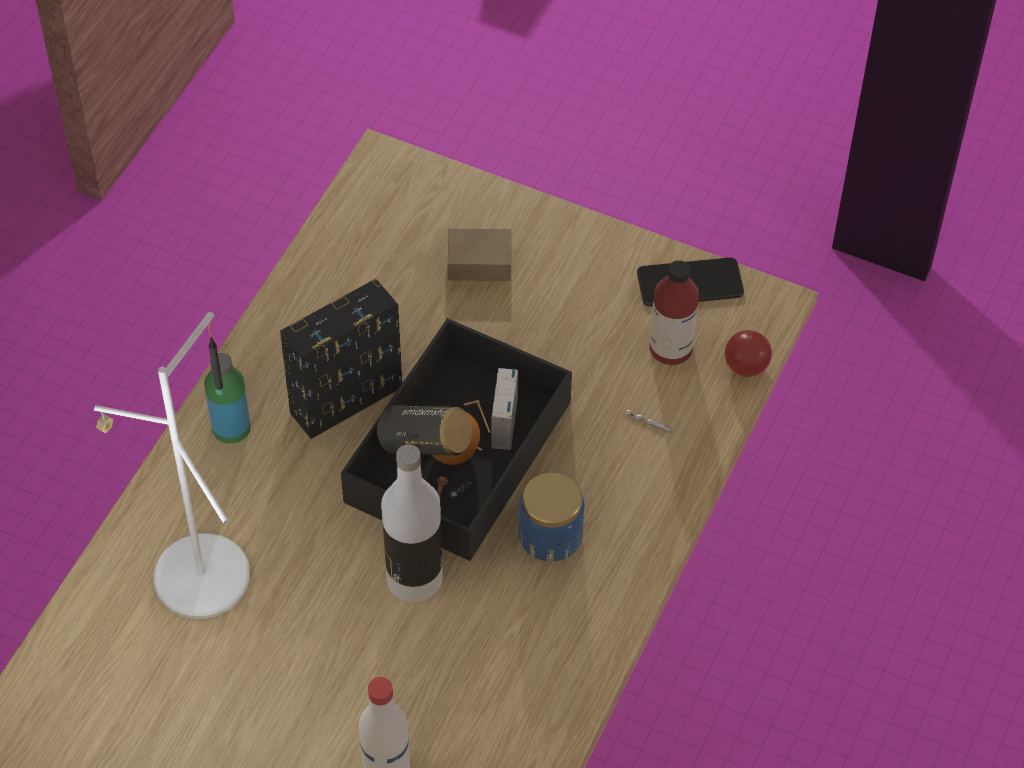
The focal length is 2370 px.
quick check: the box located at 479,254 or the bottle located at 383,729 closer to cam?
The bottle.
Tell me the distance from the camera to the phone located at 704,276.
3.51m.
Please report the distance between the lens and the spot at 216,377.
2.97m.
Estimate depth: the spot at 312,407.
3.29m.
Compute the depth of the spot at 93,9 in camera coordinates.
4.37m.
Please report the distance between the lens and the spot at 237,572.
3.21m.
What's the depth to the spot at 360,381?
3.32m.
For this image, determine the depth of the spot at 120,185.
4.72m.
